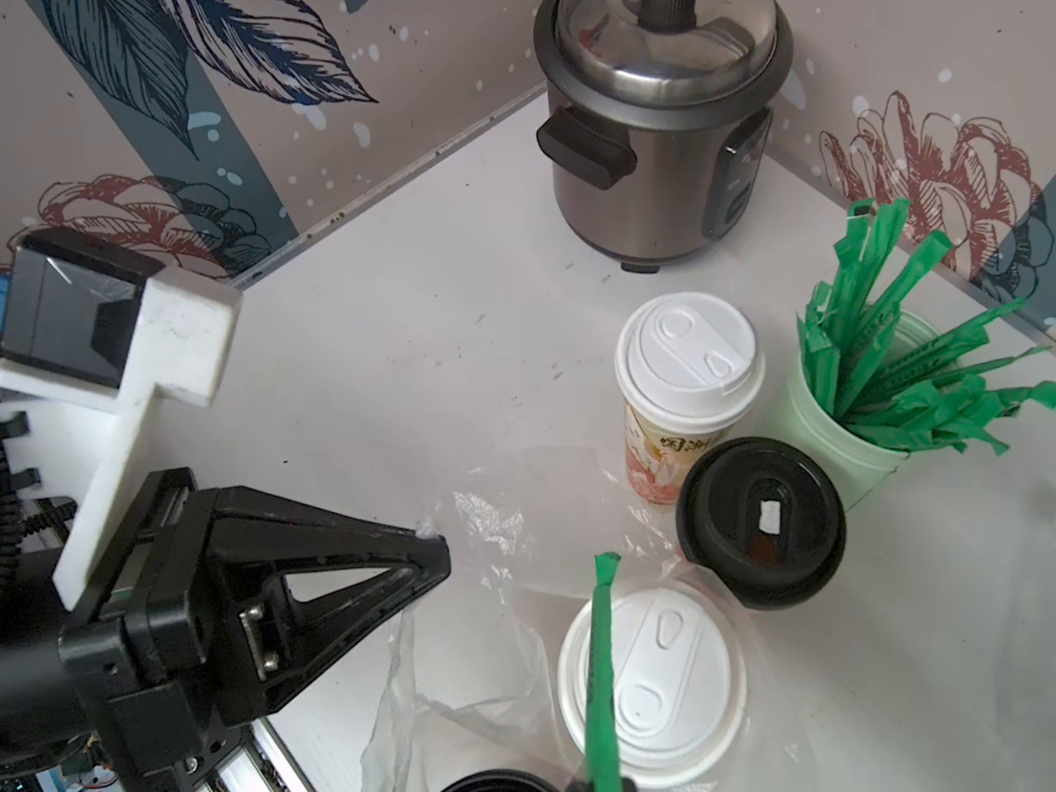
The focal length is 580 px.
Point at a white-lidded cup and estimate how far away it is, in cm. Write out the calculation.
Pixel: (686, 349)
Edge pixels: (617, 346), (726, 431)
Size in the image = √((726 - 617)² + (431 - 346)²) = 138 px
Physical size ≈ 8.0 cm
Distance from the camera = focal length · physical size / size in the image = 580 · 8.0 / 138 = 33.6 cm
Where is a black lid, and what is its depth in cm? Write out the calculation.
Pixel: (777, 566)
Edge pixels: (718, 575), (812, 460)
Size in the image = √((812 - 718)² + (575 - 460)²) = 149 px
Physical size ≈ 7.7 cm
Distance from the camera = focal length · physical size / size in the image = 580 · 7.7 / 149 = 30.0 cm
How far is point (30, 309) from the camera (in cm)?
14.3
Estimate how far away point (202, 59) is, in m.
0.492
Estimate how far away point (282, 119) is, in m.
0.567
